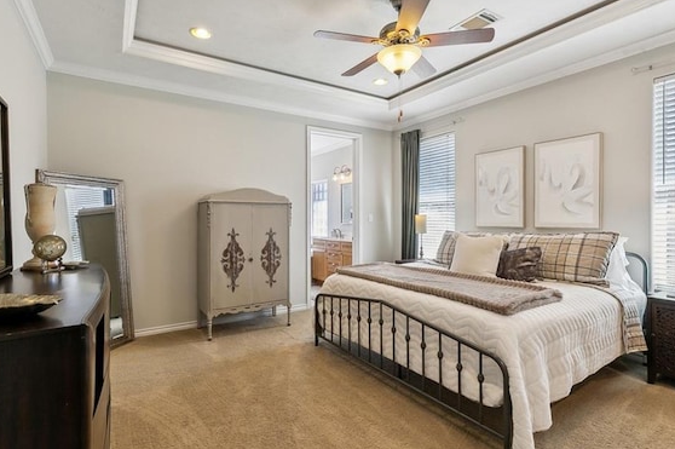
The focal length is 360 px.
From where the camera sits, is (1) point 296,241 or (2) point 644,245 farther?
(1) point 296,241

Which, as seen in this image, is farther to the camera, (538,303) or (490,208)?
(490,208)

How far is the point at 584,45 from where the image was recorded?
3111mm

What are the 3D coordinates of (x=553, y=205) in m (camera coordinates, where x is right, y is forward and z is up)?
(2.16, 3.68, 0.19)

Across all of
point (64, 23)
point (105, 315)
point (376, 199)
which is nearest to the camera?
point (105, 315)

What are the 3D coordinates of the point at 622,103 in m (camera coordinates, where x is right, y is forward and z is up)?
(2.49, 3.24, 1.06)

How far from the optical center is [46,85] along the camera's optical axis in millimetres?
3317

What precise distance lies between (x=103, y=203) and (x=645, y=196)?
15.9 ft

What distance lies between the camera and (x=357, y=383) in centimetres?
270

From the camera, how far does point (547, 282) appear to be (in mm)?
3036

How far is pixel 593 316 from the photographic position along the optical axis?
2.38m

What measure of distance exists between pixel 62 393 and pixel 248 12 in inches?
109

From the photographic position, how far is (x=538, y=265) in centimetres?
318

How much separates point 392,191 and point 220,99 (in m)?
2.84

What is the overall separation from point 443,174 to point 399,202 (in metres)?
0.90

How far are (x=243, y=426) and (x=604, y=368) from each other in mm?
2824

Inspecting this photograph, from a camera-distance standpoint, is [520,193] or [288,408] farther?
[520,193]

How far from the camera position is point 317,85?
4.14m

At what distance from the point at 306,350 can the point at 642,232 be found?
3.09 metres

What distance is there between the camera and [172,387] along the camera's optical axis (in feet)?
8.69

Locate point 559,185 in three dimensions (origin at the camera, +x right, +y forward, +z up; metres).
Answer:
(2.19, 3.64, 0.38)

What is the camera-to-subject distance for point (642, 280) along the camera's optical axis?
10.2 feet

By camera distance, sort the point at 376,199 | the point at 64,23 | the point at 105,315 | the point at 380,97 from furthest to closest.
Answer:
the point at 376,199 → the point at 380,97 → the point at 64,23 → the point at 105,315
